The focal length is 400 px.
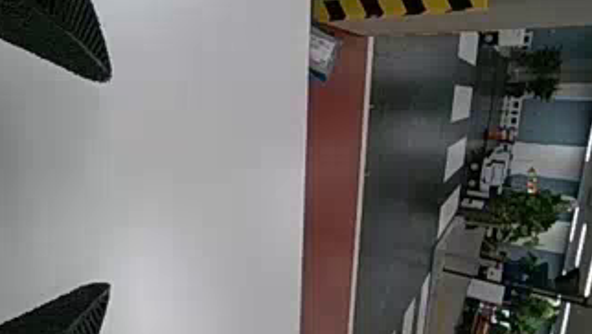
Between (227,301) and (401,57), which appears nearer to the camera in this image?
(227,301)

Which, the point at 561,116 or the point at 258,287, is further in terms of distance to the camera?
the point at 561,116

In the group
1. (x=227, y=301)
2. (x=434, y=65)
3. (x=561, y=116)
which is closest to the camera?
(x=227, y=301)

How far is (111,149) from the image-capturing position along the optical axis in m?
0.251

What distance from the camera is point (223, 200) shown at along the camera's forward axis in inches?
13.51

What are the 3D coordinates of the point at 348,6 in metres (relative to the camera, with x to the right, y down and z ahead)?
(0.251, -0.784, 1.991)

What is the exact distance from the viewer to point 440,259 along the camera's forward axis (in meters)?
6.573

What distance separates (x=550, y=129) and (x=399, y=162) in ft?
38.290

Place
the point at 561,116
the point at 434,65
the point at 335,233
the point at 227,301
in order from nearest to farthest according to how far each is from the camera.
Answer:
the point at 227,301
the point at 335,233
the point at 434,65
the point at 561,116

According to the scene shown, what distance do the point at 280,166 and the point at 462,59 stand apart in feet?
22.782

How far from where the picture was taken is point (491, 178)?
29.039 feet

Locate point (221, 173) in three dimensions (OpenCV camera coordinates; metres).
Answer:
(-0.064, 0.006, 0.336)

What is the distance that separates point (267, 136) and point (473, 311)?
1322.3 centimetres

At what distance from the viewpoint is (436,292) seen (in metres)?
6.971

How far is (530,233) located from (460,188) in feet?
5.112

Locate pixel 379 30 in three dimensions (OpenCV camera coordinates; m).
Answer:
(0.494, -0.818, 2.448)

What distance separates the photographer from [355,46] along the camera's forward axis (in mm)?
2675

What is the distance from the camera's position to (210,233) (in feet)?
1.100

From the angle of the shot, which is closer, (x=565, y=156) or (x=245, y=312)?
(x=245, y=312)

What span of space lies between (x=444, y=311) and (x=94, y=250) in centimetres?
885.4

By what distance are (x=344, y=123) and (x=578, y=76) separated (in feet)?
43.098

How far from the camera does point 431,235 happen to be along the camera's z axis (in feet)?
20.406

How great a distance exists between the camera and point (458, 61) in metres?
6.297
